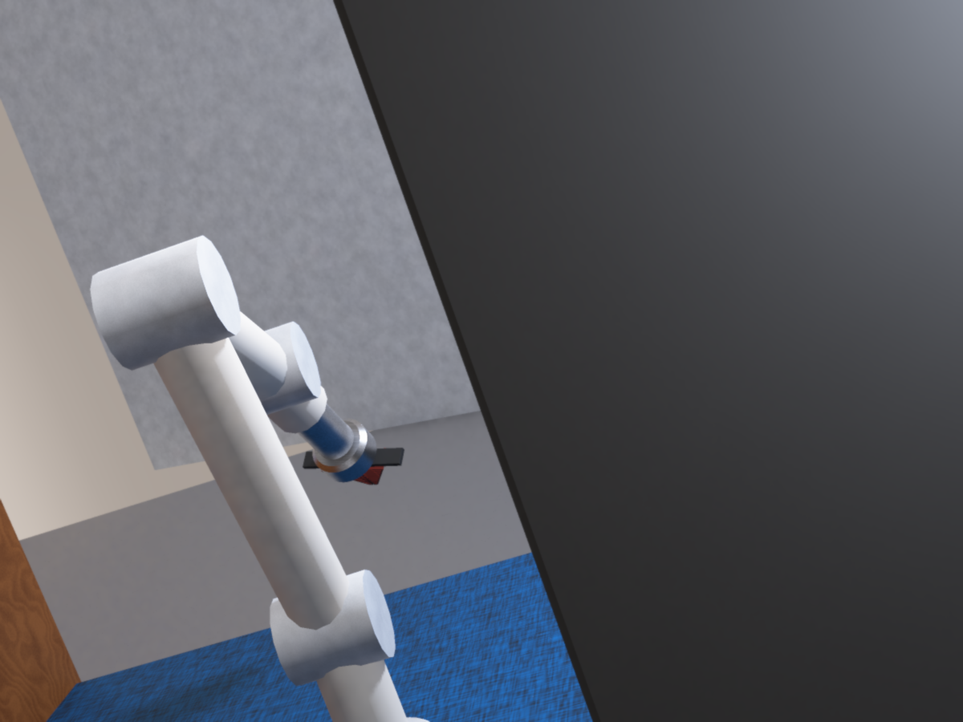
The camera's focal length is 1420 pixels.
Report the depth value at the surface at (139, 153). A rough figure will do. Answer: Roughly 5.8 meters
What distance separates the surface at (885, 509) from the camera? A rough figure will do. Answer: Roughly 0.6 meters
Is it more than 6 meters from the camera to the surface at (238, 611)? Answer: No
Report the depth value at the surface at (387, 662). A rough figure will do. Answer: Roughly 1.5 meters
